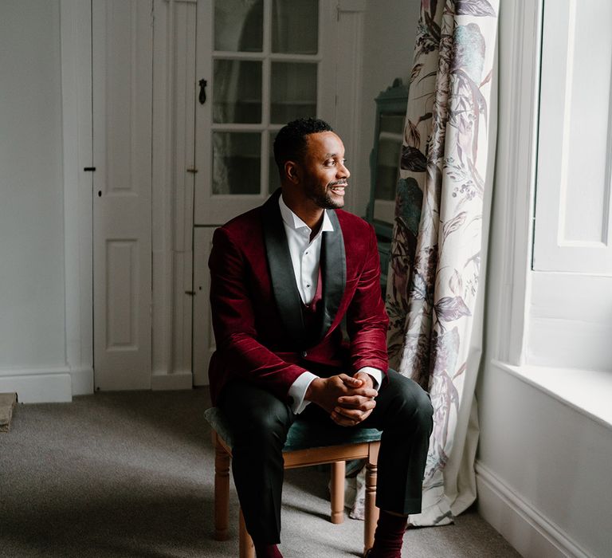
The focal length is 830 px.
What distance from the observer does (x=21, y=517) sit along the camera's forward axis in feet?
8.41

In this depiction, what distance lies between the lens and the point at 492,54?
97.8 inches

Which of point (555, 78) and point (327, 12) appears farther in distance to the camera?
point (327, 12)

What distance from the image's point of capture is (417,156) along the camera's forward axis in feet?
8.72

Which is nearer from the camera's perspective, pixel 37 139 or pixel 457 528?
pixel 457 528

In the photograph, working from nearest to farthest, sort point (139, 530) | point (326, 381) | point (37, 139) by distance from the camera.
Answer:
point (326, 381), point (139, 530), point (37, 139)

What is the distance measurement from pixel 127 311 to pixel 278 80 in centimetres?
132

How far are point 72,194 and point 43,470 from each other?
52.7 inches

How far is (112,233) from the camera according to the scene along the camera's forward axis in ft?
12.7

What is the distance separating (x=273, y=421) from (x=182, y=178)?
211cm

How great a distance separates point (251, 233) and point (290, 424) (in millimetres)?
520

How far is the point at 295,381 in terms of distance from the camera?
209 cm

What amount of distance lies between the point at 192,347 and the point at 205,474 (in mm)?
1161

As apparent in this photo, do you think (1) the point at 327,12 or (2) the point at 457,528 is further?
(1) the point at 327,12

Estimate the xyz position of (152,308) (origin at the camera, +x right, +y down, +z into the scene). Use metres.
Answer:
(-0.73, 0.14, 3.96)

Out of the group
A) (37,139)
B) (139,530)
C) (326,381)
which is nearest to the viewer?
(326,381)

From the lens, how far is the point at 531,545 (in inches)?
93.4

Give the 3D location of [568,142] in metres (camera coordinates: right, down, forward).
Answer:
(0.76, -0.39, 2.39)

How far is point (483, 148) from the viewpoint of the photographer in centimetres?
251

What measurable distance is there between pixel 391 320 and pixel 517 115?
30.4 inches

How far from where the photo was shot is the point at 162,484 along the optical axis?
288 cm

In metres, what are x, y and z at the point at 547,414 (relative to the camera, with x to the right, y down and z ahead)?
(0.68, 0.38, 2.34)

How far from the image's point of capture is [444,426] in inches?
103
